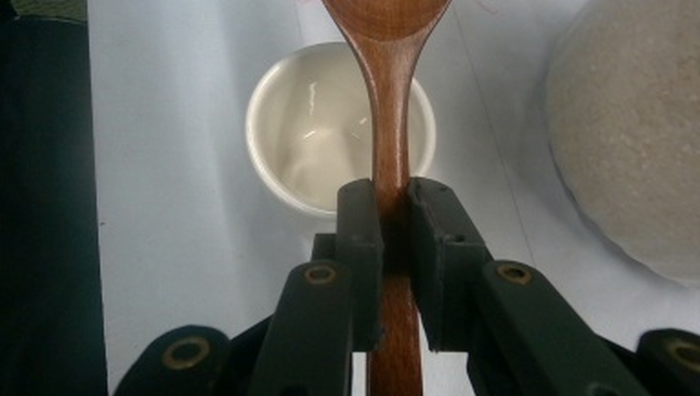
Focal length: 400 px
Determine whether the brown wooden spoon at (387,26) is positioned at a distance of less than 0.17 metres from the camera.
yes

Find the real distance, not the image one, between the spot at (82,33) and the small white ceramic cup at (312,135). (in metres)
about 0.241 metres

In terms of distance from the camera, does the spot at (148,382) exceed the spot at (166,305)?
no

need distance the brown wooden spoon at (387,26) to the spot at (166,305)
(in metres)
about 0.152 metres

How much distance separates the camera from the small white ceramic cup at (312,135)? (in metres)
about 0.192 metres

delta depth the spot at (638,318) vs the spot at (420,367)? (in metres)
about 0.109 metres

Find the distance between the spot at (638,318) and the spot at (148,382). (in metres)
about 0.226 metres

